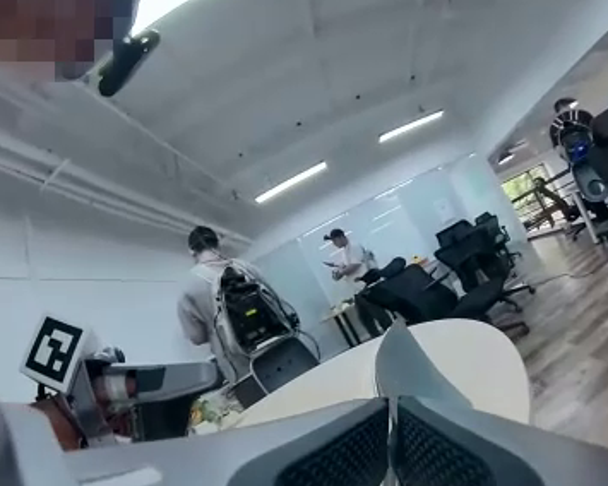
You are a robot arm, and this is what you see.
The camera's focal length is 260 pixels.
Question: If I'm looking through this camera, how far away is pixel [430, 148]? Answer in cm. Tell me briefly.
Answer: From the lens, pixel [430, 148] is about 478.7 centimeters away.

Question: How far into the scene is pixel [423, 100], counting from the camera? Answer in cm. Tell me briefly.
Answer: The z-distance from the camera to pixel [423, 100] is 427.7 centimeters.

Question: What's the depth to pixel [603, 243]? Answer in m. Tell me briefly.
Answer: Pixel [603, 243] has a depth from the camera of 1.552 meters.

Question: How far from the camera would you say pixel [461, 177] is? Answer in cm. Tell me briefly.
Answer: Pixel [461, 177] appears at a camera distance of 454.2 centimeters.

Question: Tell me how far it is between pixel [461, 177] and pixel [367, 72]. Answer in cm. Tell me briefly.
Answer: Straight-line distance, pixel [461, 177] to pixel [367, 72]: 275.7 centimeters.

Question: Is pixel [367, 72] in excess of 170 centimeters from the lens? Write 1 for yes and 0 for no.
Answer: 1

